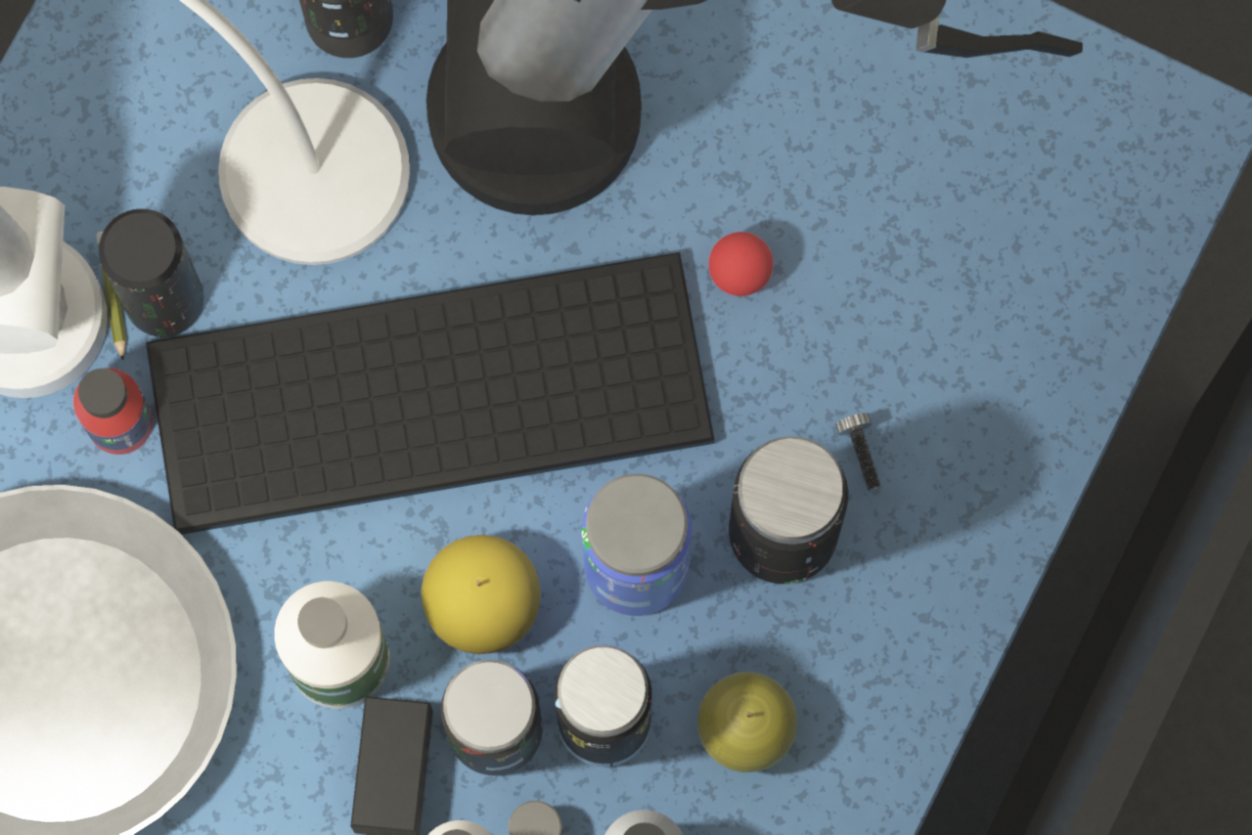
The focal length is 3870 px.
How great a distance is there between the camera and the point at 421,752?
246.2 cm

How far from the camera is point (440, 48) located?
260.9 cm

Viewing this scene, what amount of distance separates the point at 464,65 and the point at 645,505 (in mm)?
308

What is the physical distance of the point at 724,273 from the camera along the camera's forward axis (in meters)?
2.537

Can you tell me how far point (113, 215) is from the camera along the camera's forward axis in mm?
2584

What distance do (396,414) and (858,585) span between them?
322 mm

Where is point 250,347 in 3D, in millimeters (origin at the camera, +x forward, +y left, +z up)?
(2546, 247, 46)

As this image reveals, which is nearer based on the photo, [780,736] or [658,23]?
[780,736]

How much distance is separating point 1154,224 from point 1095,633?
585mm

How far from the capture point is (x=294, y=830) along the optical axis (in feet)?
8.181

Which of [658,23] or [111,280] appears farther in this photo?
[658,23]

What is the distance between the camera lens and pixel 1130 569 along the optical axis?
3.024m

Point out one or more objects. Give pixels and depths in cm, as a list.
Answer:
- bottle (112, 411): 246.1 cm

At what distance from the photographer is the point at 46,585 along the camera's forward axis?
2.525m

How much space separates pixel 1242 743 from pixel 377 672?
3.664 feet

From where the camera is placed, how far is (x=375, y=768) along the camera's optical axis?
2.459 metres

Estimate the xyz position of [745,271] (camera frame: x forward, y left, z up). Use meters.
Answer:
(2.533, -0.078, 0.096)
